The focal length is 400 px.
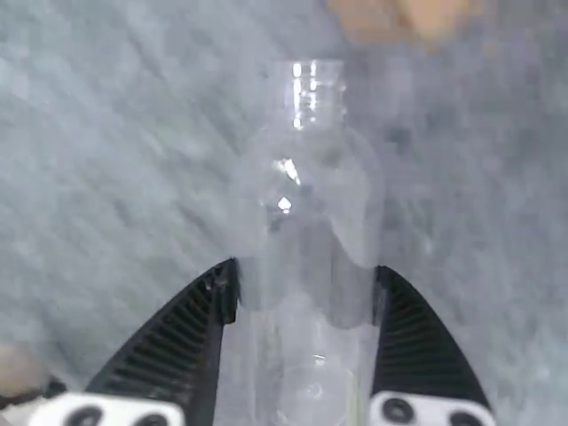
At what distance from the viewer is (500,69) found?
0.373ft

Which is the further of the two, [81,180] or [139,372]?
[81,180]

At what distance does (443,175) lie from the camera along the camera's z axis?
127mm

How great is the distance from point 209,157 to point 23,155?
2.27 inches

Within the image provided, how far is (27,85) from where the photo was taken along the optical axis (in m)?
0.12

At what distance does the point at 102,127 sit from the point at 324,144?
0.219ft

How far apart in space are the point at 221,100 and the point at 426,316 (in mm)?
83

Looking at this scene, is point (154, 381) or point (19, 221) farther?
point (19, 221)

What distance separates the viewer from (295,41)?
0.364 ft

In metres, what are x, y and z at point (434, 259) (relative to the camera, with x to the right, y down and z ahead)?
(0.050, 0.016, 0.139)

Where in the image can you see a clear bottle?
(306,204)

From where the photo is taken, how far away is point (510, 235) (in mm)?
135

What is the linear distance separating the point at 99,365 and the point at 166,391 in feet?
0.31

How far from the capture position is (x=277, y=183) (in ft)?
0.39

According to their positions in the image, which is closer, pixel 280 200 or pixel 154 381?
pixel 154 381

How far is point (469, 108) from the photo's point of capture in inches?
4.65

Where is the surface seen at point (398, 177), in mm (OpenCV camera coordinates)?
(34, -12, 127)

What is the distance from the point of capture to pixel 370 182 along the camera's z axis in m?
0.12
